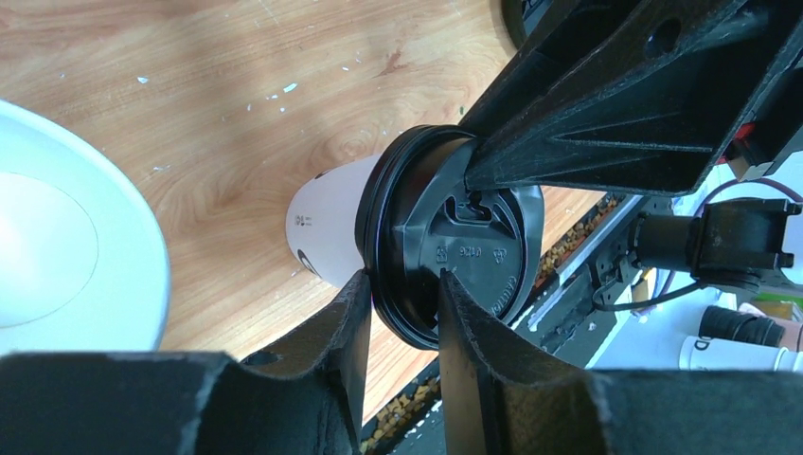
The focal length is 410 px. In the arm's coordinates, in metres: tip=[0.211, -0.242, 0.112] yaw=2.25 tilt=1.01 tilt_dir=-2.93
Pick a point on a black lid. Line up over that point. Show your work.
Black lid: pixel (433, 227)
Spot straight below the gripper: (405, 279)
Error right in the image ≈ 0.007 m
Error up in the image ≈ 0.019 m
Image right, in the arm's axes = (cos(yaw), sin(yaw)) = (cos(2.25), sin(2.25)) = (-0.628, 0.778)
Image up, in the arm's axes = (-sin(yaw), cos(yaw)) = (-0.778, -0.628)
Move = error right · image right + error up · image up = 0.007 · (-0.628, 0.778) + 0.019 · (-0.778, -0.628) = (-0.019, -0.006) m
Goal = tip + move = (0.211, -0.242) + (-0.019, -0.006) = (0.192, -0.248) m
Length of the move = √((-0.019)² + (-0.006)²) = 0.01992 m
Lined up before the move (within 0.02 m)? 0.01992 < 0.02, so yes
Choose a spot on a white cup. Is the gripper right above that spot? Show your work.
White cup: pixel (322, 212)
Spot straight below the gripper: (405, 279)
Error right in the image ≈ -0.009 m
Error up in the image ≈ 0.024 m
Image right, in the arm's axes = (cos(yaw), sin(yaw)) = (cos(2.25), sin(2.25)) = (-0.628, 0.778)
Image up, in the arm's axes = (-sin(yaw), cos(yaw)) = (-0.778, -0.628)
Move = error right · image right + error up · image up = -0.009 · (-0.628, 0.778) + 0.024 · (-0.778, -0.628) = (-0.013, -0.022) m
Goal = tip + move = (0.211, -0.242) + (-0.013, -0.022) = (0.198, -0.264) m
Length of the move = √((-0.013)² + (-0.022)²) = 0.026 m
Lined up (within 0.02 m)? 0.026 ≥ 0.02, so no
